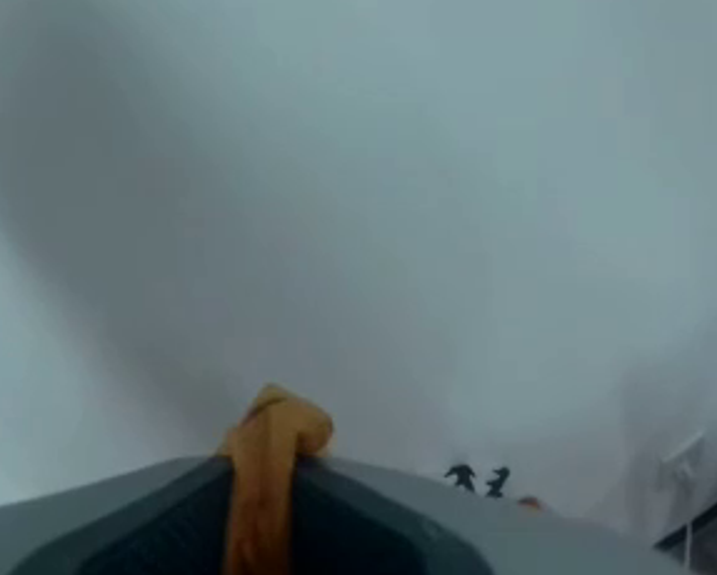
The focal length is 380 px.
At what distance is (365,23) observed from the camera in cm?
26.6

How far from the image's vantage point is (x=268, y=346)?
354mm

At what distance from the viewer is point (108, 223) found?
29.0 cm

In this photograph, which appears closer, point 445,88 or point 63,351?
point 445,88

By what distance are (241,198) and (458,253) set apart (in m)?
0.198

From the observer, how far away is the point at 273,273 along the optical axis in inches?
12.95

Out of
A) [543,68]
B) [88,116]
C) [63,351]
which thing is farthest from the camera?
[63,351]

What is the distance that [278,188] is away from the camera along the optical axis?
303 mm

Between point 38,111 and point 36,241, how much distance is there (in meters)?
0.130

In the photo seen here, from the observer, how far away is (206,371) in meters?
0.357

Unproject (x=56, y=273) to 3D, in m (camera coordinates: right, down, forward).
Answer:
(-0.297, -0.012, 0.297)

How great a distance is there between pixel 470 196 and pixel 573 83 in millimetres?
140

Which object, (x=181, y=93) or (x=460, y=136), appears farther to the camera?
(x=460, y=136)

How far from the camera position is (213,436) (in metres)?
0.388

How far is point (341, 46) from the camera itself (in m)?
0.270

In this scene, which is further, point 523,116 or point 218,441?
point 218,441

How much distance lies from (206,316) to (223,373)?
66 mm

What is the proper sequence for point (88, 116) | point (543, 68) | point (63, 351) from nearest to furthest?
point (88, 116) < point (543, 68) < point (63, 351)

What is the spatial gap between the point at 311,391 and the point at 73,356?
0.265 meters

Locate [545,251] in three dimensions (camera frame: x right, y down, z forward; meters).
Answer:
(0.178, -0.033, 0.357)

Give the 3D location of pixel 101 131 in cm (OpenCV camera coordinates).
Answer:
(-21.6, -13.8, 26.0)

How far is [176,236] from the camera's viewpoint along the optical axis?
0.304 meters

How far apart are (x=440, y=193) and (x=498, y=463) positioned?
13.27 inches
